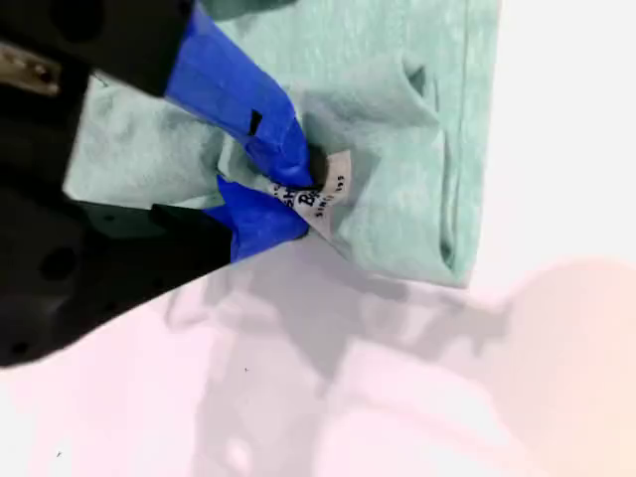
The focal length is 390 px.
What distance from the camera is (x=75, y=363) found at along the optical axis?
0.206 meters

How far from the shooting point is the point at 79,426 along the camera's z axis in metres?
0.209

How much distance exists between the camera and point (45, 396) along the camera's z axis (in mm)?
240

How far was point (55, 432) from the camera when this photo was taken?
9.19 inches

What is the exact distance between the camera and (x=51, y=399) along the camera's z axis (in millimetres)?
234
